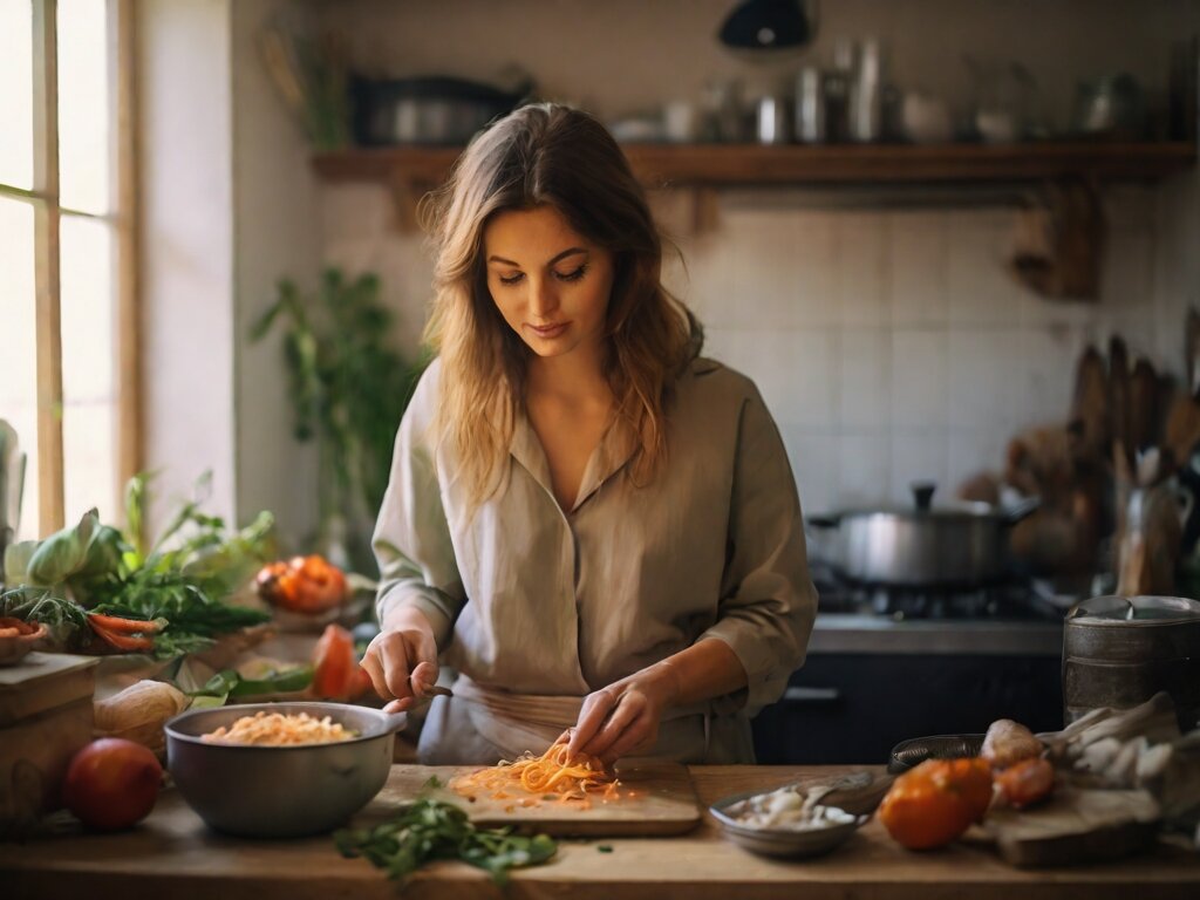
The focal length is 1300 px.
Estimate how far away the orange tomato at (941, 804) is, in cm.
125.7
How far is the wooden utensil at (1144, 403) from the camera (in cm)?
322.5
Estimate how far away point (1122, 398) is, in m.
3.271
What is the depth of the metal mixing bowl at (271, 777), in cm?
129.7
